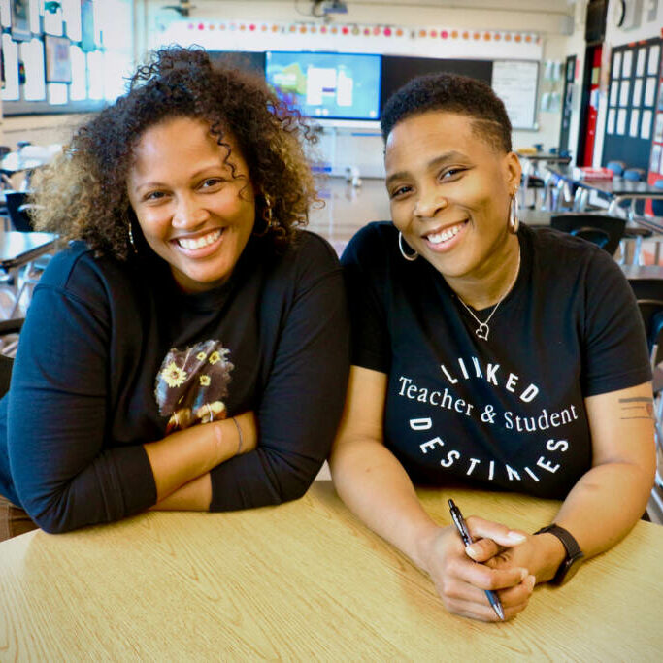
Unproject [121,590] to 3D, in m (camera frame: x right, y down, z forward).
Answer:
(-0.28, 0.34, 0.97)

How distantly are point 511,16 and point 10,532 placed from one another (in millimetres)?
12876

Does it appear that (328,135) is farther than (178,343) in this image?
Yes

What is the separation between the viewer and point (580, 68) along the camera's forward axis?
1181 centimetres

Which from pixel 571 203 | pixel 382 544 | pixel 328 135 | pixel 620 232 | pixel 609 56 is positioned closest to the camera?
pixel 382 544

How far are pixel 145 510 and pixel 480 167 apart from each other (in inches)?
31.3

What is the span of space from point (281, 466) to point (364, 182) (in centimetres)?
1244

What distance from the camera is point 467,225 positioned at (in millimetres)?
1246

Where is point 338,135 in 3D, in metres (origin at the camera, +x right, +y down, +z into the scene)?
(0.12, -3.45, 12.84)

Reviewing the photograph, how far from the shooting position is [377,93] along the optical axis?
1238 cm

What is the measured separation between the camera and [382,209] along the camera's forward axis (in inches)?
398

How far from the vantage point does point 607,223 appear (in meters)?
4.15

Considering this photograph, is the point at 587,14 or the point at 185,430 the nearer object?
the point at 185,430

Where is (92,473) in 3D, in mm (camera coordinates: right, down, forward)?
(-369, 219, 1131)

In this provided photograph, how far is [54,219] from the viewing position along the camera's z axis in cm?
133

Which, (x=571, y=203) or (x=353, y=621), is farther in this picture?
(x=571, y=203)

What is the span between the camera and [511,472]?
124 cm

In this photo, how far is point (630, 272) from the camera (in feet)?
10.5

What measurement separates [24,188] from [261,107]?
16.1 feet

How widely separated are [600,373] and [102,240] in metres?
0.87

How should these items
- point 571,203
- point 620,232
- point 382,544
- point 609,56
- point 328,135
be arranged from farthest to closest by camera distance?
point 328,135
point 609,56
point 571,203
point 620,232
point 382,544

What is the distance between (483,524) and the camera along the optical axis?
1003 mm

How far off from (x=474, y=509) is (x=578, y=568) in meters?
0.21
